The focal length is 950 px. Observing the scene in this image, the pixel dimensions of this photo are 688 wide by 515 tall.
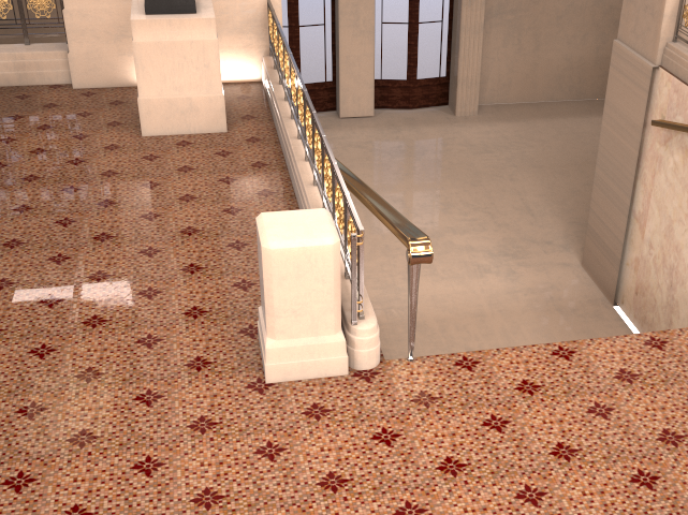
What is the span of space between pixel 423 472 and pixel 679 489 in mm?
1198

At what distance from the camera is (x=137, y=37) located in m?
7.79

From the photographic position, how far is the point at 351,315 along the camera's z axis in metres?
5.04

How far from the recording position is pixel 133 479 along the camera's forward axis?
4375mm

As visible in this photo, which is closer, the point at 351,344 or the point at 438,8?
the point at 351,344

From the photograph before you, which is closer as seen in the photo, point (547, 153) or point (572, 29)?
point (547, 153)

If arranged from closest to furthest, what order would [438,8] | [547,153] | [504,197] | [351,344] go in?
[351,344] < [504,197] < [547,153] < [438,8]

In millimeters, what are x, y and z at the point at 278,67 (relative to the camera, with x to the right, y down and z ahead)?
(-570, -1681, 8584)

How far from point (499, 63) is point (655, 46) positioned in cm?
765

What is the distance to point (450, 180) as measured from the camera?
580 inches

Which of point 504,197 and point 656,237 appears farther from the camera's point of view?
point 504,197

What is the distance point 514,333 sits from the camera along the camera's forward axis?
1089 centimetres

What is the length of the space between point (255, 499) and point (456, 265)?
8.37 m

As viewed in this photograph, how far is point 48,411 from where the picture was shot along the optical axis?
483 cm

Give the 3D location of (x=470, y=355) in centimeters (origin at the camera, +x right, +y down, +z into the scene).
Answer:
(71, 55, 523)

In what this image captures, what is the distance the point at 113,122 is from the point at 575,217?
746 centimetres

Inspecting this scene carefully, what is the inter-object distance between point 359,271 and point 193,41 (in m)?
3.63

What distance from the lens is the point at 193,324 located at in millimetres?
5544

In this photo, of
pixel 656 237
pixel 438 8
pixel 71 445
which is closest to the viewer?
pixel 71 445

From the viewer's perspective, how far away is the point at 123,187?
7.24m

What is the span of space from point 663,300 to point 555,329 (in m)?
1.33

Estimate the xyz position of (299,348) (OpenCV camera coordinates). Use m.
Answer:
(-0.23, 0.48, 4.96)

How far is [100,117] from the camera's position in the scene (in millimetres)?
8535
